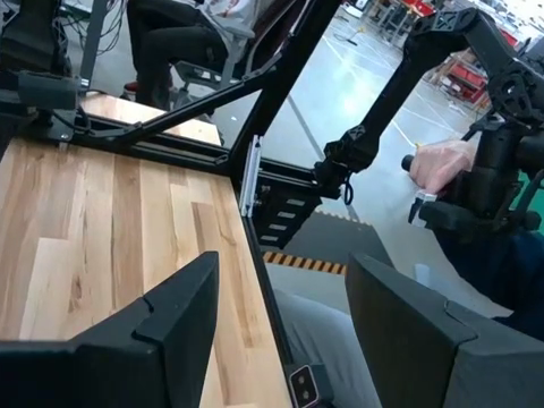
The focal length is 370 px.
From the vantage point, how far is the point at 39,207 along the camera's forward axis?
1.619 ft

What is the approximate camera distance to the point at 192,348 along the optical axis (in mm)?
74

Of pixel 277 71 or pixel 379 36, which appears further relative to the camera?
pixel 379 36

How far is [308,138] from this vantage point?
3.181 metres

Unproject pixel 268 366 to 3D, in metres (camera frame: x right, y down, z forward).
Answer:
(-0.006, 0.219, 0.492)

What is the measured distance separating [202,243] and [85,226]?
17.7cm

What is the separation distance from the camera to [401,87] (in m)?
0.739

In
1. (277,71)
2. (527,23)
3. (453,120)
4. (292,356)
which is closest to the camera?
(292,356)

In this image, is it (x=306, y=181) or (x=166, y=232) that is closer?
(x=166, y=232)

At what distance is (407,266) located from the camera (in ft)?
8.346

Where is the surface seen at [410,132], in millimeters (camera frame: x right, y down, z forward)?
(1790, -931, 4838)

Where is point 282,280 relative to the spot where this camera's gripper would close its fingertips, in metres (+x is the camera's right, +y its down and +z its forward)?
(0.048, 0.379, 1.809)

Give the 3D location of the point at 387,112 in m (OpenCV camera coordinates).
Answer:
(0.236, -0.188, 0.770)

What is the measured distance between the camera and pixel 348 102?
437.7 cm

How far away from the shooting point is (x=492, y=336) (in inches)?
2.44

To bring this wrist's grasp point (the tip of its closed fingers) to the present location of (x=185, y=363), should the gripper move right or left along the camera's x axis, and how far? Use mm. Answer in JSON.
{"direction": "left", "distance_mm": 22}

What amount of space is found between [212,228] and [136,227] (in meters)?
0.130

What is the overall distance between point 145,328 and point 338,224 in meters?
2.435

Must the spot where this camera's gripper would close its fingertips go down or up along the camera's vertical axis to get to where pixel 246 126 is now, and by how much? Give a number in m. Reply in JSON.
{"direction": "up", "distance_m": 0.164}

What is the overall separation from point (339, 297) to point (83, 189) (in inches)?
67.35

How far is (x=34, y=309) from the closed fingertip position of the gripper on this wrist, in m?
0.411

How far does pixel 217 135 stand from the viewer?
0.847 m

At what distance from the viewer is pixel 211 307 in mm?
90

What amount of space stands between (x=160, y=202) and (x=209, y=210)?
0.291 ft

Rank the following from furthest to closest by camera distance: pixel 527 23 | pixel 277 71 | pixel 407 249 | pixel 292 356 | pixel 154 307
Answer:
pixel 527 23, pixel 407 249, pixel 277 71, pixel 292 356, pixel 154 307

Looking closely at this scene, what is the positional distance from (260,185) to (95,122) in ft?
1.128
